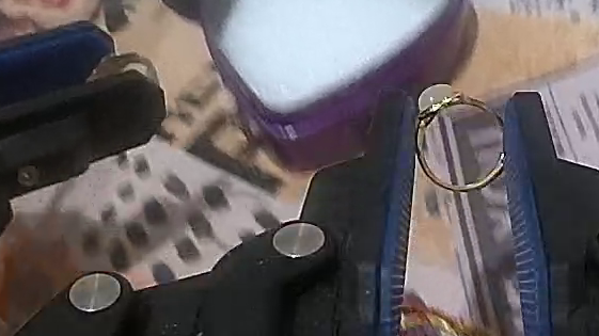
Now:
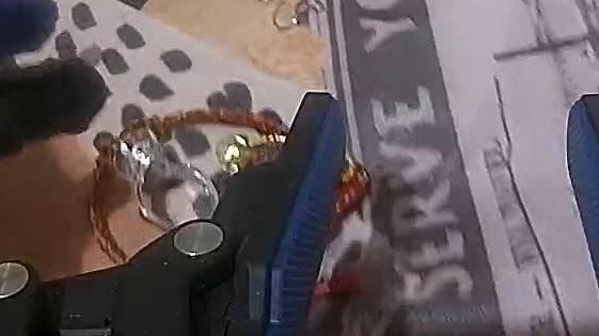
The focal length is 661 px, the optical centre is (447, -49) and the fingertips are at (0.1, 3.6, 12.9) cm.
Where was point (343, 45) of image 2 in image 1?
[473, 233]
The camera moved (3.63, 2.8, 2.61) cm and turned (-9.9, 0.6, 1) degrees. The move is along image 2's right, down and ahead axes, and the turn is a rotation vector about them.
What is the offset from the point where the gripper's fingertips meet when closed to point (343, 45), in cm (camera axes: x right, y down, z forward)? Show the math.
Match in image 1: (473, 233)
Lens distortion: noticeable, but triangulation still works here
Without the rotation = (473, 233) rotated by (9.9, -0.6, -1) degrees = (468, 106)
Parallax in x = 468 − 343 = 125 px
Pixels from centre = 468 − 447 = 21 px
Depth = (focal length × move right − pixels from centre × move ahead) ÷ parallax = (661 × 3.63 − 21 × 2.61) ÷ 125 = (2399.43 − 54.81) ÷ 125 = 2344.62 ÷ 125 = 18.8 cm
Right of the camera = (x − centre x) × depth ÷ focal length = (343 − 447) × 18.8 ÷ 661 = -3.0 cm
Down from the camera = (y − centre y) × depth ÷ focal length = (45 − (-49)) × 18.8 ÷ 661 = 2.7 cm
From the fingertips = (right, down, depth) − fingertips = (-3.0, 2.7, 18.8) − (0.1, 3.6, 12.9) = (-3.1, -0.9, 5.9) cm
Between the fingers? no
